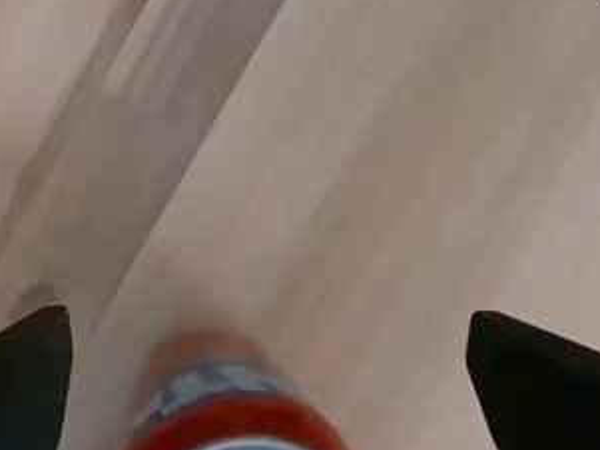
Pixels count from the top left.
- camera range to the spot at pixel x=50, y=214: 0.287 metres
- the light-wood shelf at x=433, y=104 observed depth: 0.279 metres
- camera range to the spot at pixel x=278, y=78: 0.264 metres
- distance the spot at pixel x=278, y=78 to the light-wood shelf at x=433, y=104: 0.067 metres
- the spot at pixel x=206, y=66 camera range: 0.302 metres
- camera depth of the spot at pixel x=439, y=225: 0.280 metres
